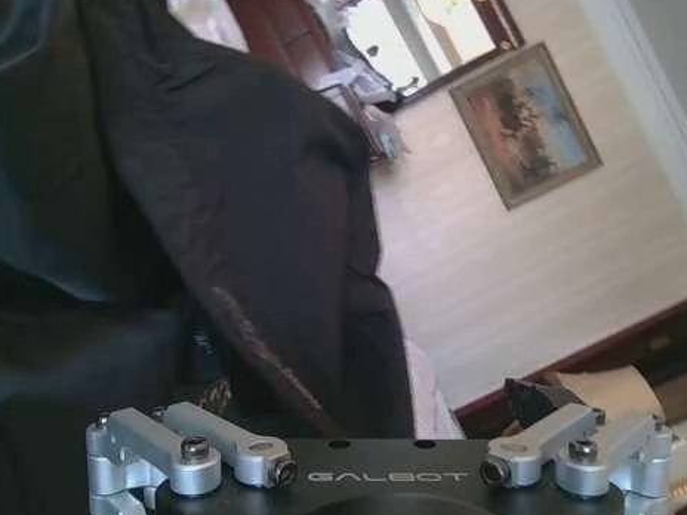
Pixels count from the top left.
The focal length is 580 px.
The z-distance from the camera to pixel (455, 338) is 143.8 inches.
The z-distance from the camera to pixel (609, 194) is 137.3 inches.
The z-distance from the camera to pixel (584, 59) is 134.8 inches.
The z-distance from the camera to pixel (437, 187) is 140.3 inches.
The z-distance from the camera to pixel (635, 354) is 135.3 inches.
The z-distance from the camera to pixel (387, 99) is 125.5 inches.
